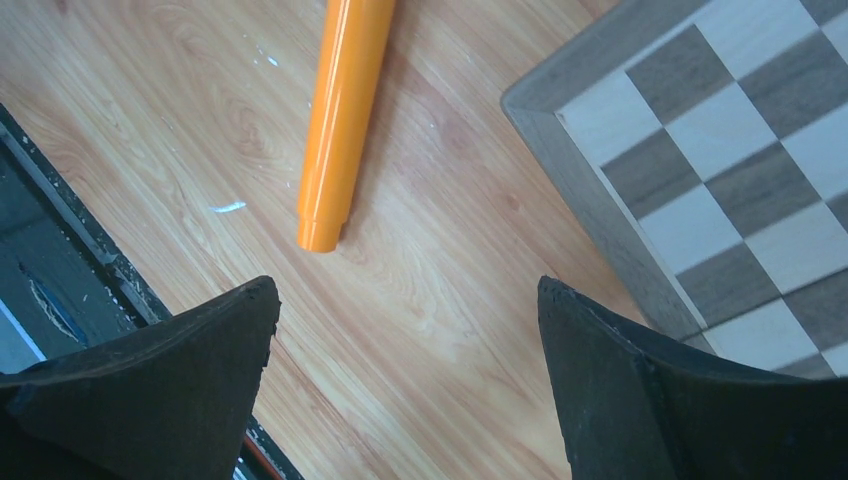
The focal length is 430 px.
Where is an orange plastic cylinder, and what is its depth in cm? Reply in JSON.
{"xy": [357, 22], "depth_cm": 21.6}
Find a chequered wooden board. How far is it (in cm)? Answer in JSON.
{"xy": [708, 129], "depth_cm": 18.2}
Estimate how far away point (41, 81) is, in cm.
34.8
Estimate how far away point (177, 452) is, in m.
0.09
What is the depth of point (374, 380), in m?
0.29
